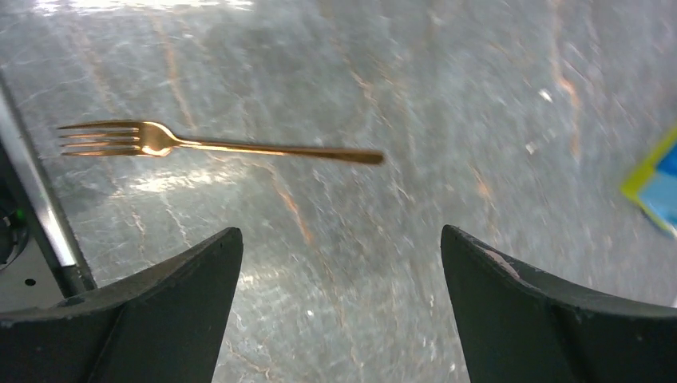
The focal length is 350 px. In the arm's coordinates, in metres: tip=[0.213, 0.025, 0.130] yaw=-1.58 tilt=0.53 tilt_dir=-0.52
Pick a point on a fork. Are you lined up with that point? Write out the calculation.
Fork: pixel (125, 137)
Going straight down, the gripper lands at: (294, 152)
Offset right in the picture: about -0.109 m
Offset up in the picture: about 0.021 m
Picture right, in the arm's axes = (cos(yaw), sin(yaw)) = (cos(-1.58), sin(-1.58)) = (-0.009, -1.000)
Picture up, in the arm's axes = (-sin(yaw), cos(yaw)) = (1.000, -0.009)
Move = offset right * picture right + offset up * picture up = -0.109 * (-0.009, -1.000) + 0.021 * (1.000, -0.009) = (0.022, 0.109) m
Target = tip + move = (0.213, 0.025) + (0.022, 0.109) = (0.235, 0.134) m
Distance to move = sqrt(0.022^2 + 0.109^2) = 0.111 m
Lined up (within 0.02 m)? 0.111 >= 0.02, so no
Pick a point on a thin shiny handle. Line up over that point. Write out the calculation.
Thin shiny handle: pixel (358, 155)
Going straight down, the gripper lands at: (294, 152)
Offset right in the picture: about 0.050 m
Offset up in the picture: about -0.008 m
Picture right, in the arm's axes = (cos(yaw), sin(yaw)) = (cos(-1.58), sin(-1.58)) = (-0.009, -1.000)
Picture up, in the arm's axes = (-sin(yaw), cos(yaw)) = (1.000, -0.009)
Move = offset right * picture right + offset up * picture up = 0.050 * (-0.009, -1.000) + (-0.008) * (1.000, -0.009) = (-0.008, -0.050) m
Target = tip + move = (0.213, 0.025) + (-0.008, -0.050) = (0.205, -0.025) m
Distance to move = sqrt((-0.008)^2 + (-0.050)^2) = 0.051 m
Lined up before moving (within 0.02 m)? 0.051 >= 0.02, so no
